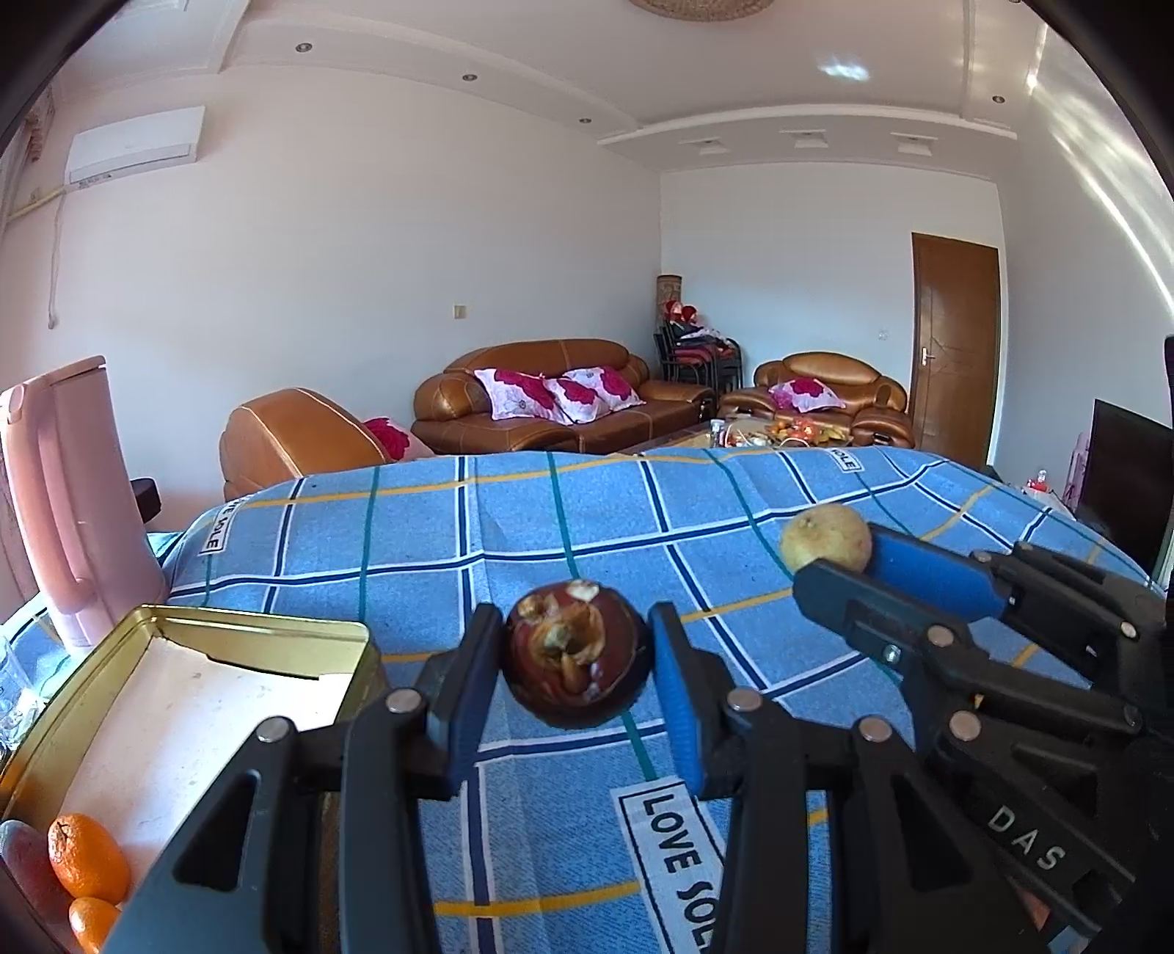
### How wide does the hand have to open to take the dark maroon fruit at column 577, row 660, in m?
0.036 m

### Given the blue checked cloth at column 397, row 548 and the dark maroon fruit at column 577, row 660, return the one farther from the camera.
the blue checked cloth

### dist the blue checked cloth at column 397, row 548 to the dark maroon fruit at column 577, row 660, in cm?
26.1 cm

